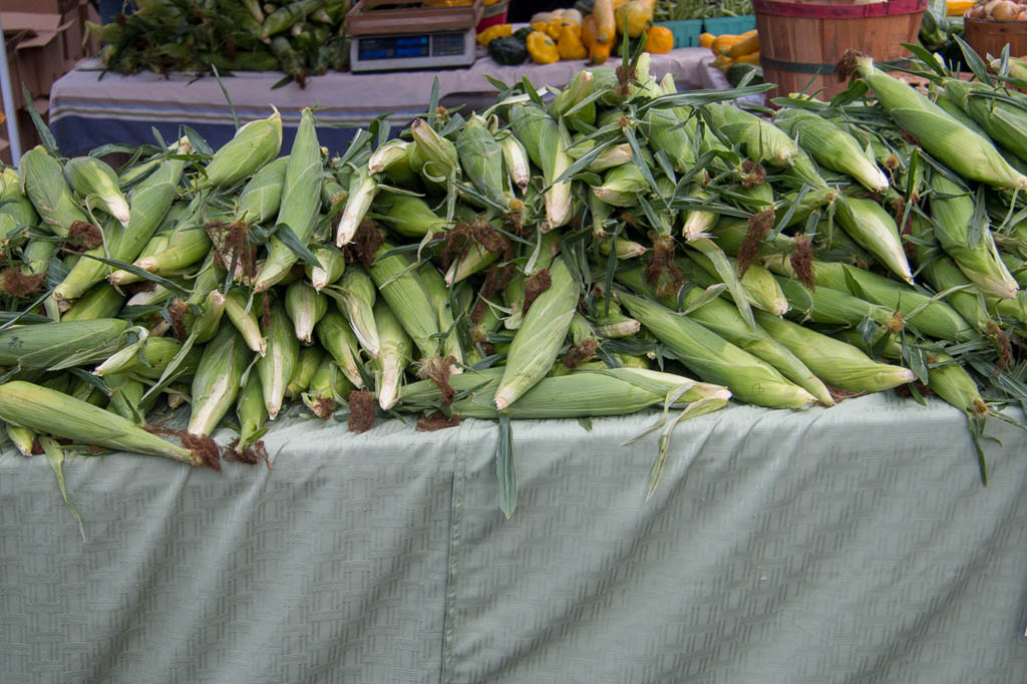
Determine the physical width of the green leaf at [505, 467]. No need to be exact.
17 millimetres
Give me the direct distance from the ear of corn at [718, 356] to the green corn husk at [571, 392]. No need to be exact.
147 millimetres
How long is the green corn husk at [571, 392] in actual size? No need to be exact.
307 millimetres
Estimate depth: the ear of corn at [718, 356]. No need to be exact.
1178 millimetres
